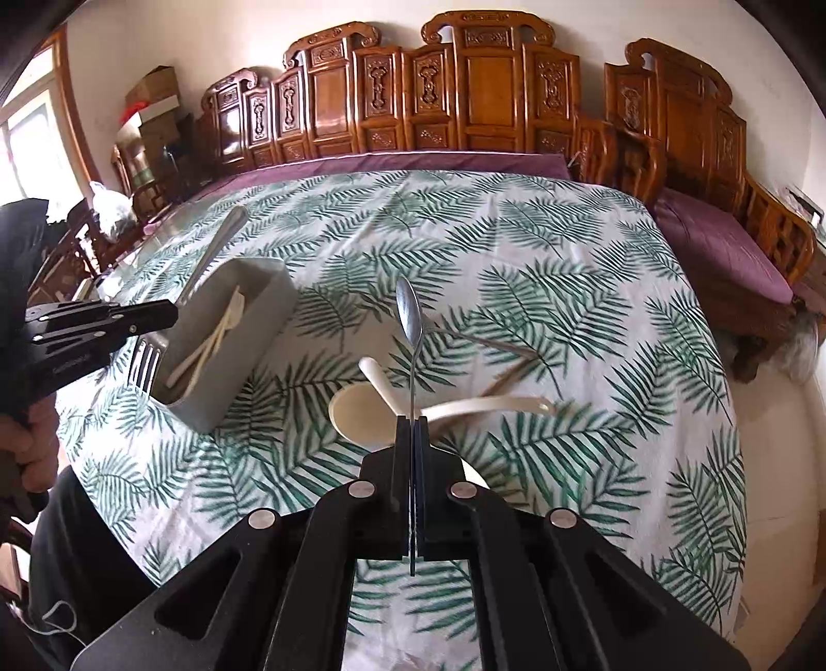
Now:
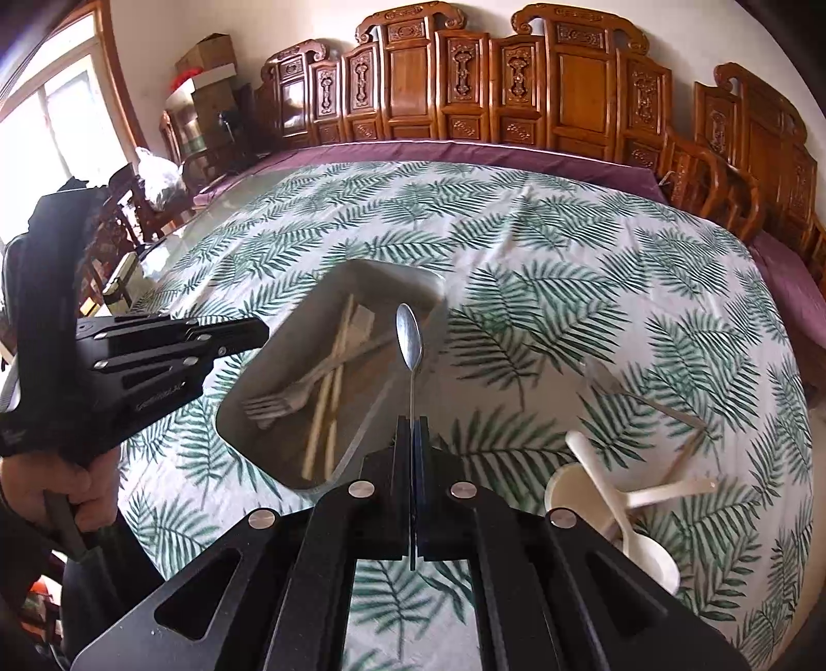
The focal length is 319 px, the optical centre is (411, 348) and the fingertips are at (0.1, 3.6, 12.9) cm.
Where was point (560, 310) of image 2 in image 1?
[393, 275]
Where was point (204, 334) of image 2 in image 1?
[118, 314]
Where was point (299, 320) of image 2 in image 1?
[192, 309]
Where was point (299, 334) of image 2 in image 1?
[193, 319]
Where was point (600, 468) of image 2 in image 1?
[389, 386]
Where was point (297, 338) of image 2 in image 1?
[192, 321]
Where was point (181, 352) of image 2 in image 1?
[97, 327]
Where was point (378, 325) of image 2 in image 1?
[246, 305]
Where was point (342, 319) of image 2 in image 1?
[228, 306]
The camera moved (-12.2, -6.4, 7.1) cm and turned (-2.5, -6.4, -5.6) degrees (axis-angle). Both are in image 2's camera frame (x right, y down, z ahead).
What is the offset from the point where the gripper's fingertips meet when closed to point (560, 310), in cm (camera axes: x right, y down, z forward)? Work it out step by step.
In image 1: (393, 275)
Lens distortion: too large to triangulate
Depth by eye ≈ 29.7 cm
Right of the camera ≈ 15.2 cm
Down from the camera ≈ -3.8 cm
From the fingertips = (right, down, depth) − fingertips = (15.2, -3.8, 29.7) − (0.1, 3.6, 12.9) = (15.1, -7.4, 16.8) cm
Is that point where the fingertips would close? no
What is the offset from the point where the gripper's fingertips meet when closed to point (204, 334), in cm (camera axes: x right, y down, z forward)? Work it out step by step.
In image 1: (118, 314)
Lens distortion: too large to triangulate
Depth by eye ≈ 15.0 cm
Right of the camera ≈ -11.5 cm
Down from the camera ≈ -0.8 cm
From the fingertips = (right, down, depth) − fingertips = (-11.5, -0.8, 15.0) − (0.1, 3.6, 12.9) = (-11.6, -4.4, 2.1) cm
Is that point where the fingertips would close? no
